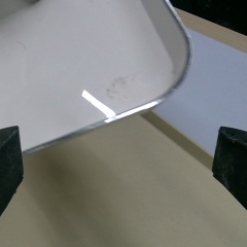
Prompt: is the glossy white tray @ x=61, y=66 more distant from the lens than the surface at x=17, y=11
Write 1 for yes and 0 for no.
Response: 0

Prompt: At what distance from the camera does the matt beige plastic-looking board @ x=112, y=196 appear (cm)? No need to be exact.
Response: 20cm.

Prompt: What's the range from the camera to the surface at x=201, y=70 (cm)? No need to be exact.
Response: 34cm.

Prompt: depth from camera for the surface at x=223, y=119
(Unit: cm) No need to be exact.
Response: 28cm.

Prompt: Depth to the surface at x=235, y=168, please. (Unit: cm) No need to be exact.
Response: 9cm.

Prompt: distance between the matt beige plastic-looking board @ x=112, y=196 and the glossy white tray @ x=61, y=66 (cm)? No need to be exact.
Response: 12cm.

